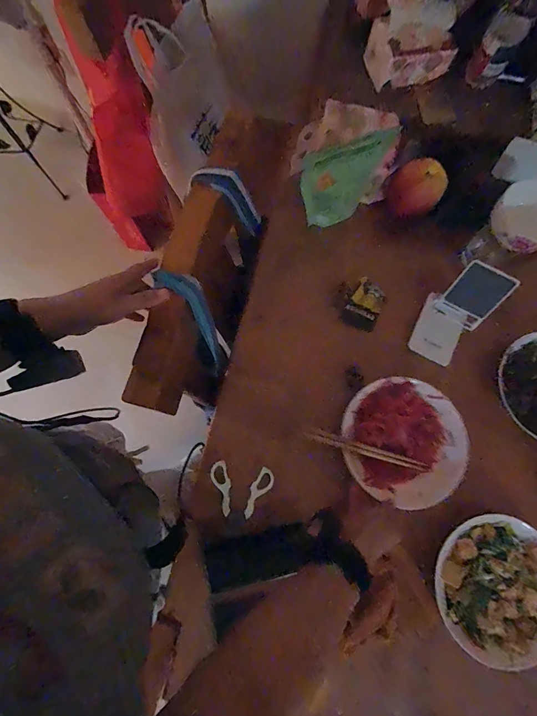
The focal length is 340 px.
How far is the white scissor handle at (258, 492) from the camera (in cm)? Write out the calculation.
Endpoints: (272, 472), (244, 516)
True size ≈ 8.5 cm
Size in pixels = √((272 − 244)² + (516 − 472)²) = 52 px
Distance = focal length × true size ÷ size in pixels = 340 × 8.5 ÷ 52 = 55.6 cm
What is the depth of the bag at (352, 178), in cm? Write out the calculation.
Endpoints: (299, 178), (397, 144)
True size ≈ 18.3 cm
Size in pixels = √((397 − 299)² + (178 − 144)²) = 104 px
Distance = focal length × true size ÷ size in pixels = 340 × 18.3 ÷ 104 = 59.8 cm
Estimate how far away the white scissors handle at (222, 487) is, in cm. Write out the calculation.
Endpoints: (213, 463), (229, 516)
True size ≈ 8.9 cm
Size in pixels = √((229 − 213)² + (516 − 463)²) = 55 px
Distance = focal length × true size ÷ size in pixels = 340 × 8.9 ÷ 55 = 55.0 cm
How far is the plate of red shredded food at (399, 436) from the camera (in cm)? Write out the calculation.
Endpoints: (407, 377), (407, 511)
True size ≈ 22.1 cm
Size in pixels = 511 − 377 = 134 px
Distance = focal length × true size ÷ size in pixels = 340 × 22.1 ÷ 134 = 56.1 cm
